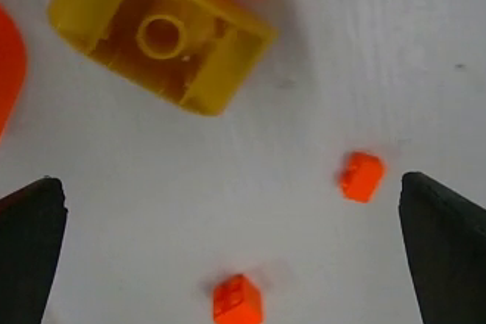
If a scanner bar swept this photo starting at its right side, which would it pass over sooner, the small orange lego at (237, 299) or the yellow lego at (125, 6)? The small orange lego
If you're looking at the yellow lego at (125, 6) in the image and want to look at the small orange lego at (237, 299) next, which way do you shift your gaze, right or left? Right
